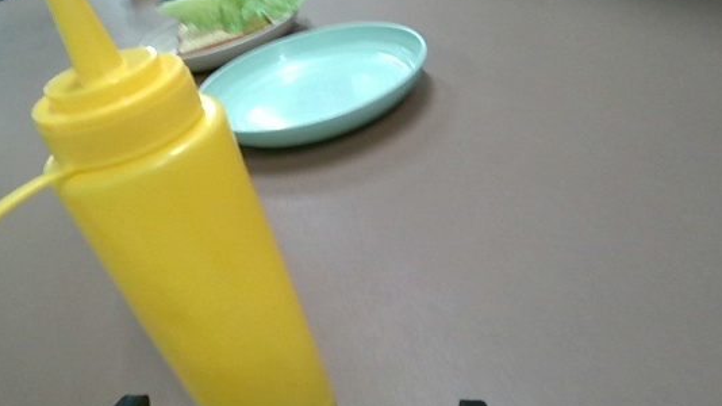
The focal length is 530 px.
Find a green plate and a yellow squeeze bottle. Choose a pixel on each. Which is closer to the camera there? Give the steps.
Green plate: at (311, 85), depth ≈ 45.7 cm
Yellow squeeze bottle: at (156, 190), depth ≈ 11.7 cm
Compare the depths: 11.7 < 45.7
Answer: yellow squeeze bottle
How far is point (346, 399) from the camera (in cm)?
21.2
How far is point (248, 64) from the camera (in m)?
0.496
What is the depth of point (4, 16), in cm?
122.4
